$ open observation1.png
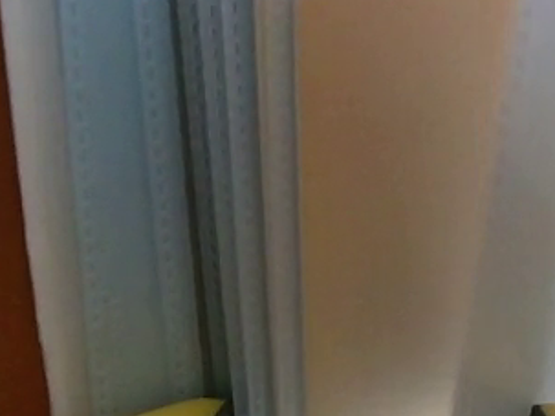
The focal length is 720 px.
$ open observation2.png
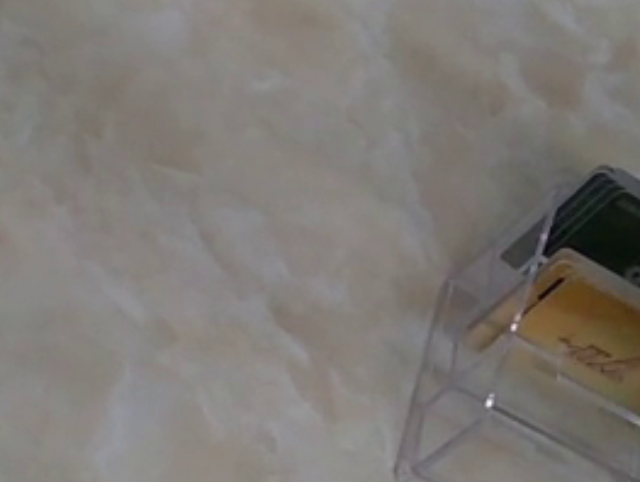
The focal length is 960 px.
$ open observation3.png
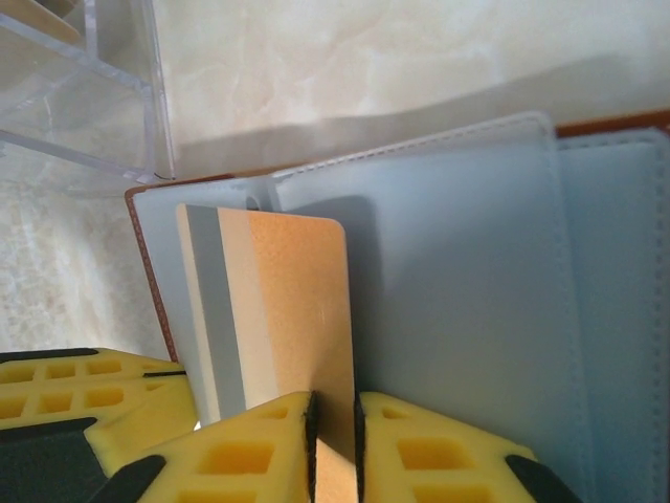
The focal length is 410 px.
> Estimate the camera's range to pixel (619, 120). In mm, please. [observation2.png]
510 mm
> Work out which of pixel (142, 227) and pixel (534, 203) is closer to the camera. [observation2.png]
Pixel (142, 227)
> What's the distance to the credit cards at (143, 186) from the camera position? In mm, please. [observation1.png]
81 mm
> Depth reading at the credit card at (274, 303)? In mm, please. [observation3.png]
94 mm
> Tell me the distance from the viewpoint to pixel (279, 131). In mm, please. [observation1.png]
73 mm
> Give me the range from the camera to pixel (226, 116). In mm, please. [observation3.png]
115 mm
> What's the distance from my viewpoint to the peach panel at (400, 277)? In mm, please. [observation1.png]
86 mm
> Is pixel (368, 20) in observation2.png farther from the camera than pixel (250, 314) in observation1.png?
Yes
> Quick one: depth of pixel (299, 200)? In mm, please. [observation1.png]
76 mm
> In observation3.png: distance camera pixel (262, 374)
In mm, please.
105 mm
